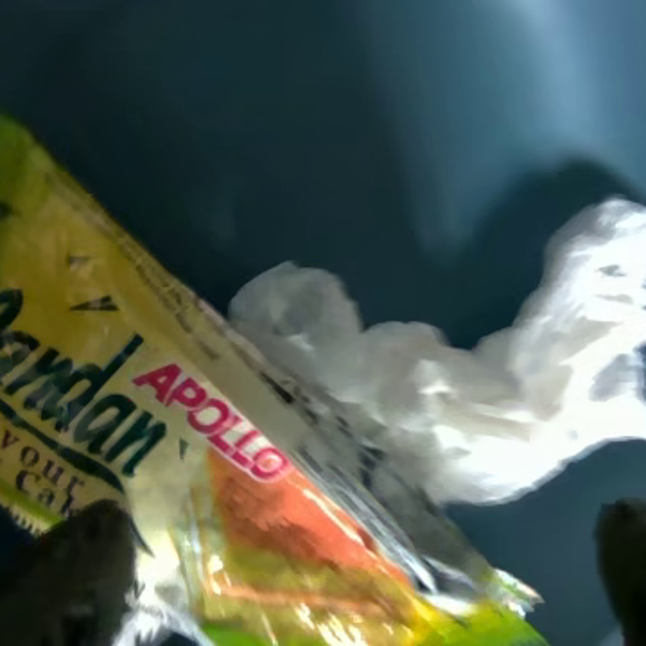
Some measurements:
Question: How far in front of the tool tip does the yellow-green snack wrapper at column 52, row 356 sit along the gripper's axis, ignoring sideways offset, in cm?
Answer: 1.0 cm.

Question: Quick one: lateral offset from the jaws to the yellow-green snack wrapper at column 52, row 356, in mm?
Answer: Left: 48 mm.

